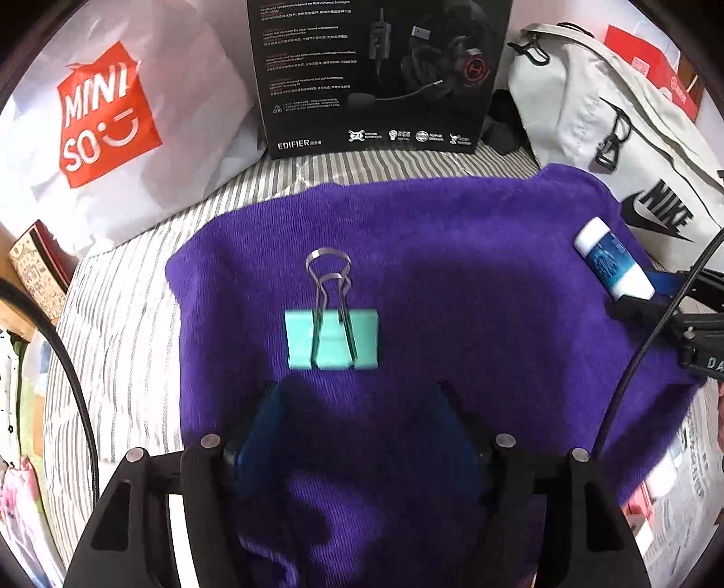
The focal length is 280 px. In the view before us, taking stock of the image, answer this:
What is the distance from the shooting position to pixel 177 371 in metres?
0.13

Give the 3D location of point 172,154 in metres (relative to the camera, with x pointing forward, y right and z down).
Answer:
(0.135, -0.127, -0.110)

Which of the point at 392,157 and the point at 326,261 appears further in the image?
the point at 392,157

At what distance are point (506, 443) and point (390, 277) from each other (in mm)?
108

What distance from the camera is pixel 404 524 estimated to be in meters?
0.09

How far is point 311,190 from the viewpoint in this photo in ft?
0.47

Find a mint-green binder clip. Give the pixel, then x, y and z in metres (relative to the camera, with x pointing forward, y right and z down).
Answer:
(331, 339), at (0.122, -0.011, 0.011)

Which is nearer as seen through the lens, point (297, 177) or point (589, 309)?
point (589, 309)

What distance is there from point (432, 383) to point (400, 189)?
4.25 inches

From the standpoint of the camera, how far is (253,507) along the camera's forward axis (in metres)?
0.08

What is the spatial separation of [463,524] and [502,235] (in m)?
0.18

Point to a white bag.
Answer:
(109, 122)

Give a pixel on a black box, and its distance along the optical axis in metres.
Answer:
[380,77], 0.164 metres

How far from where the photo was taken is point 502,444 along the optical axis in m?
0.07

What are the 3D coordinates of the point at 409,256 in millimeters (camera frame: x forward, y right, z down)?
(162, 31, -34)

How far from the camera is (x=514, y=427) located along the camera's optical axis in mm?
115

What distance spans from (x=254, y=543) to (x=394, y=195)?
18.3cm

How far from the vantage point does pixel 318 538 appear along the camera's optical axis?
0.09m

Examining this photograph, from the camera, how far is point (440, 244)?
0.544 feet

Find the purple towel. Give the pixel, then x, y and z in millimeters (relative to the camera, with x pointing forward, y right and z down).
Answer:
(475,294), at (150, 68, -11)

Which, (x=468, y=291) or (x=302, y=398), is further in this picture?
(x=468, y=291)

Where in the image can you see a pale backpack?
(634, 149)
